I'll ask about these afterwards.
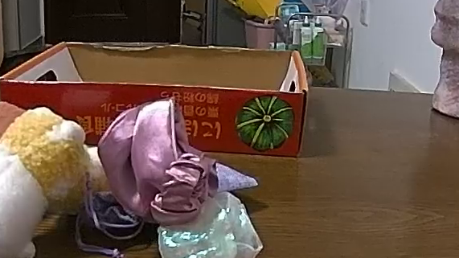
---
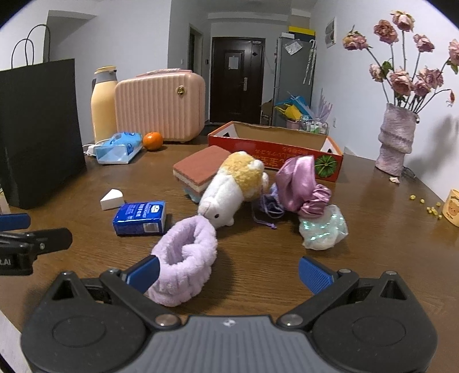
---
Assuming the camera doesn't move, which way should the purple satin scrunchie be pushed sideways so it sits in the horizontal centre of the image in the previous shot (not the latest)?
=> right
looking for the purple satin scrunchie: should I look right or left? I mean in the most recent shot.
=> right
